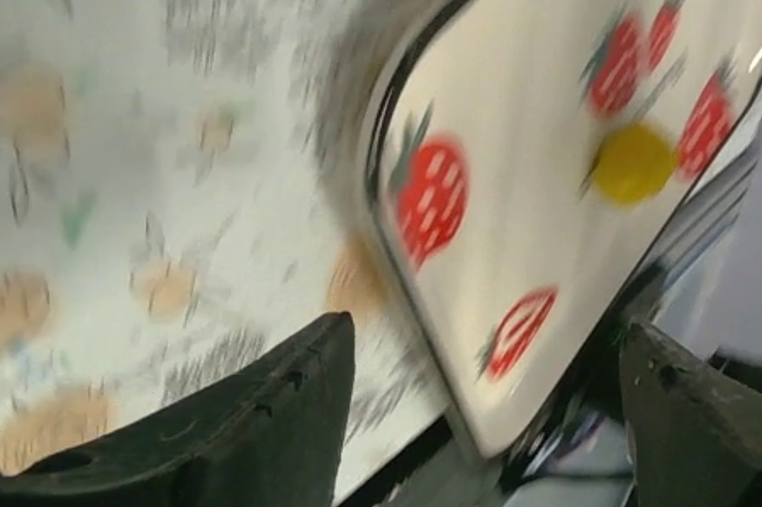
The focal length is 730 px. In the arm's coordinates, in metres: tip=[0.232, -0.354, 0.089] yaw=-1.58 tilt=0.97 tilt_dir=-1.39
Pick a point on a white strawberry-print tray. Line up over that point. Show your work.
White strawberry-print tray: at (606, 29)
Where the gripper would land: (237, 198)
Offset right in the image ≈ 0.183 m
Offset up in the image ≈ -0.023 m, after correcting for the viewing angle (in raw pixels, the point is above the landing spot)
Image right, in the arm's axes = (cos(yaw), sin(yaw)) = (cos(-1.58), sin(-1.58)) = (-0.009, -1.000)
Image up, in the arm's axes = (-sin(yaw), cos(yaw)) = (1.000, -0.009)
Move = offset right × image right + offset up × image up = 0.183 × (-0.009, -1.000) + (-0.023) × (1.000, -0.009) = (-0.025, -0.183) m
Target = tip + move = (0.232, -0.354) + (-0.025, -0.183) = (0.207, -0.537) m
Length of the move = √((-0.025)² + (-0.183)²) = 0.185 m
Already lined up (within 0.02 m)? 0.185 ≥ 0.02, so no
